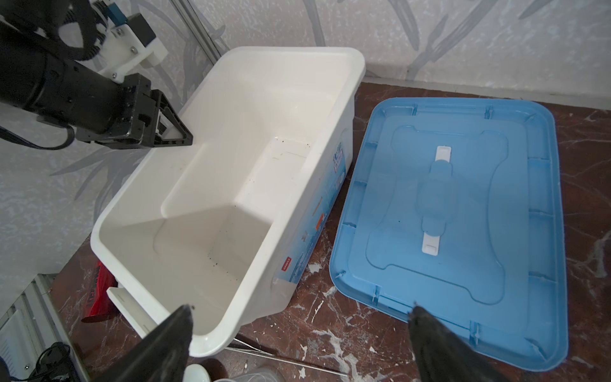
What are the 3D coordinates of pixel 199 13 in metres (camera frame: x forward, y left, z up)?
(0.601, 0.273, 0.469)

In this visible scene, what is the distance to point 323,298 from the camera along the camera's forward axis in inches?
12.22

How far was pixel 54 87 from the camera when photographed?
189 millimetres

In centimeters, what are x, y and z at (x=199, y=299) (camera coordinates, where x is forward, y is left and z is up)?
(24.1, 11.0, -11.2)

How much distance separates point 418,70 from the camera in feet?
1.407

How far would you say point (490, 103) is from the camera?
0.338 m

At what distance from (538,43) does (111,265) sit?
0.619 metres

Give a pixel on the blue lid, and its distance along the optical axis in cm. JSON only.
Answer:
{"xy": [446, 214], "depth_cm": 30.0}

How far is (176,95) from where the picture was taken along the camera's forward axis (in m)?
0.664

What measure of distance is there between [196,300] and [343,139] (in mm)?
243

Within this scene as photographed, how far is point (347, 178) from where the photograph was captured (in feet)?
1.239

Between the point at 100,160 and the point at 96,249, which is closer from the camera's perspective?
the point at 96,249

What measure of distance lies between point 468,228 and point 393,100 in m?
0.237

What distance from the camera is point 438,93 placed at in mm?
391

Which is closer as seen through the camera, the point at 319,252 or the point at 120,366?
the point at 120,366

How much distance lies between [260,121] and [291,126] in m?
0.063

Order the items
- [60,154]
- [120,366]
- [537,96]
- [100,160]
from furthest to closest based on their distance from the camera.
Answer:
[100,160] > [60,154] > [537,96] > [120,366]

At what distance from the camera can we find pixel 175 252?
32.5 cm

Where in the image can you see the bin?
[290, 49]
